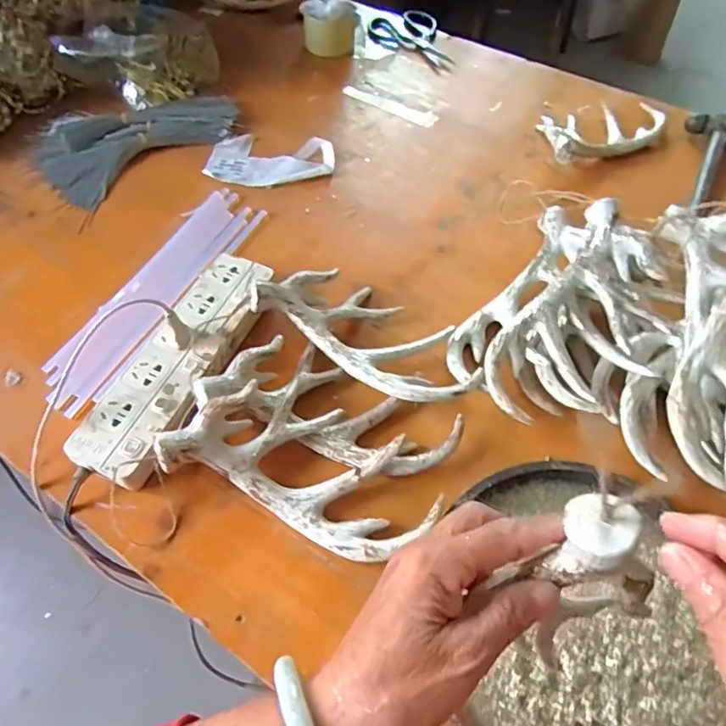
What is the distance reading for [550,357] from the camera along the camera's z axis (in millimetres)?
531

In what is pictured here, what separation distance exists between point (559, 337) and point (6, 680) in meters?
1.06

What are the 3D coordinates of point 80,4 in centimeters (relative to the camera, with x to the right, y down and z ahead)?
(-39.5, -50.2, 79.7)

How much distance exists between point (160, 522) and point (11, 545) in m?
0.81

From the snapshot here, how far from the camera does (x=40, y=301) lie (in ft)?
1.87

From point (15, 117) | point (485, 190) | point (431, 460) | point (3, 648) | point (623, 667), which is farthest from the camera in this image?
point (3, 648)

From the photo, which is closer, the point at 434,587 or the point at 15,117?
the point at 434,587

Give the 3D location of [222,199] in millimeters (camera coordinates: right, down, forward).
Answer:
(-177, -206, 718)

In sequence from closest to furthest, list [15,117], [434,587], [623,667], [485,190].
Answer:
[434,587] < [623,667] < [485,190] < [15,117]

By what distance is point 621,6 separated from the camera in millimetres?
2318

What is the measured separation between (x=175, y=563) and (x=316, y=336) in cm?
23.8

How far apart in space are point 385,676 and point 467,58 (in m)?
0.97

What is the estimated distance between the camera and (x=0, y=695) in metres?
0.95

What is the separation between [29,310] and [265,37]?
74.7 centimetres

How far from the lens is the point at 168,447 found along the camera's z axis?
0.46 m

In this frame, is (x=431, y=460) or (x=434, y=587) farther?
(x=431, y=460)

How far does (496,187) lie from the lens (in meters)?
0.73

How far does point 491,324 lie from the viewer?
58.8 cm

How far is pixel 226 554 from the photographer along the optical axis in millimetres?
458

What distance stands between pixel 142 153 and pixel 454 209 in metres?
0.42

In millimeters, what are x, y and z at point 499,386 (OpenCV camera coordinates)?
(123, 21, 509)

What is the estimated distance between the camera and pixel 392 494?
0.49 meters

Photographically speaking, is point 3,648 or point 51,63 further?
point 3,648
